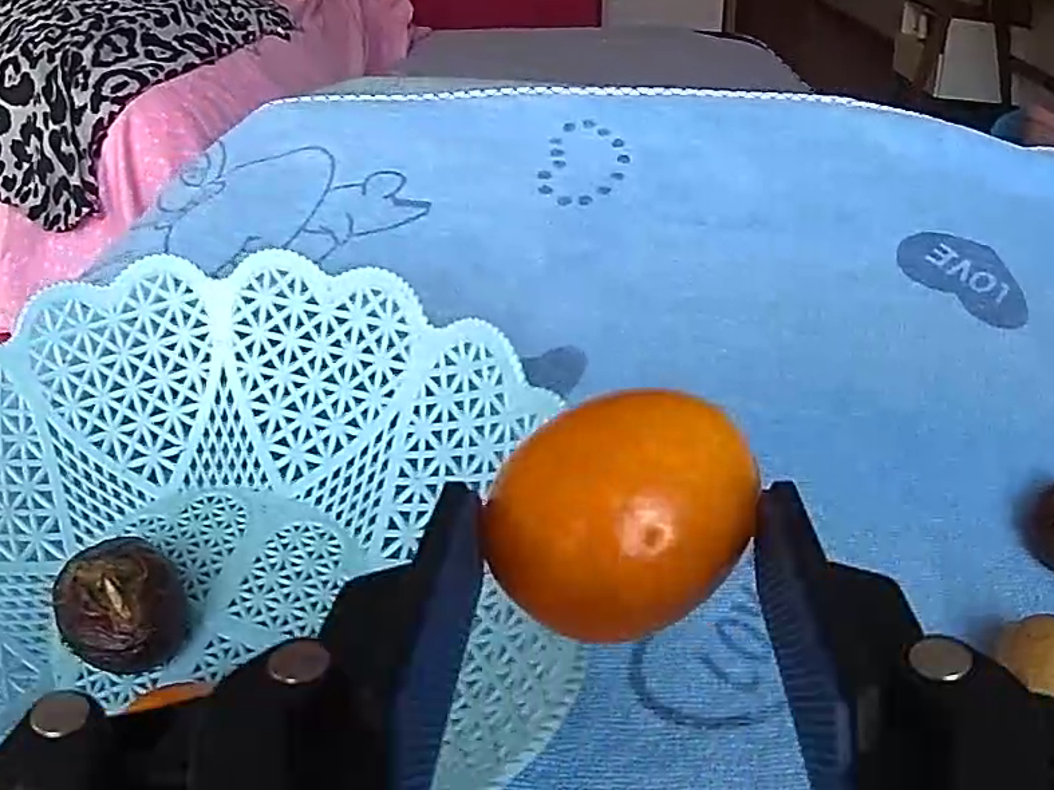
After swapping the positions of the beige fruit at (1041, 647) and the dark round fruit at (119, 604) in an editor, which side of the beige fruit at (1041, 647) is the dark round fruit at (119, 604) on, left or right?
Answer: right
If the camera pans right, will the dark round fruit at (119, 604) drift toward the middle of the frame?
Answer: no
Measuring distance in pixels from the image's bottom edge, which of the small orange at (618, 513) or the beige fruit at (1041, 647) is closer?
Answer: the beige fruit
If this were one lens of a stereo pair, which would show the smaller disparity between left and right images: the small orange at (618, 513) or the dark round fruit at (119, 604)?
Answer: the dark round fruit
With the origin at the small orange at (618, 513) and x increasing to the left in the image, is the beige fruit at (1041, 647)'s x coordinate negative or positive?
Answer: negative
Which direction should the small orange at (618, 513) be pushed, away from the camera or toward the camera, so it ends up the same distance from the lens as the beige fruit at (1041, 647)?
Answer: away from the camera
